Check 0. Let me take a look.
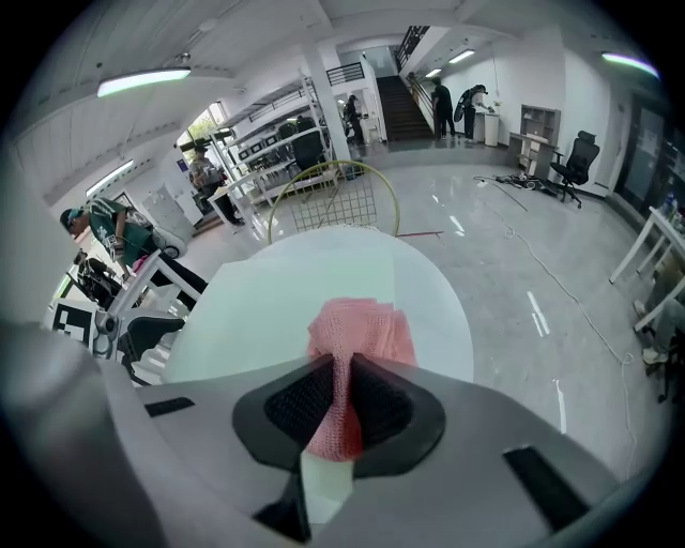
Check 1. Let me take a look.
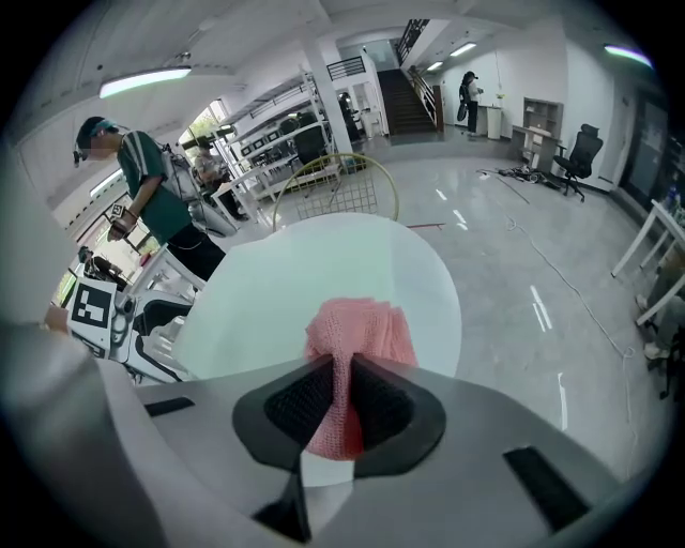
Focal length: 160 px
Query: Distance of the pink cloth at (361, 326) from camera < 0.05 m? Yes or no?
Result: no
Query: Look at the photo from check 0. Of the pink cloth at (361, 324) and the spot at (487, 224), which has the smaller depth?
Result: the pink cloth at (361, 324)
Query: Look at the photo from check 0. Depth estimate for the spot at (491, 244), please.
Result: 0.999 m
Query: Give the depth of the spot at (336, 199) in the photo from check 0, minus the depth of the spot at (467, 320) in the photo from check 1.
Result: 1.467 m
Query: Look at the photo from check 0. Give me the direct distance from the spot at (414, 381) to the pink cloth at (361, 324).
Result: 0.058 m
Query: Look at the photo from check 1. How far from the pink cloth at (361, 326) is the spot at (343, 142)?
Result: 3.378 m
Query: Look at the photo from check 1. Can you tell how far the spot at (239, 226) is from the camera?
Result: 2.640 m
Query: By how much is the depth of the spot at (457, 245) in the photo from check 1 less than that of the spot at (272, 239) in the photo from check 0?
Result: 0.919 m
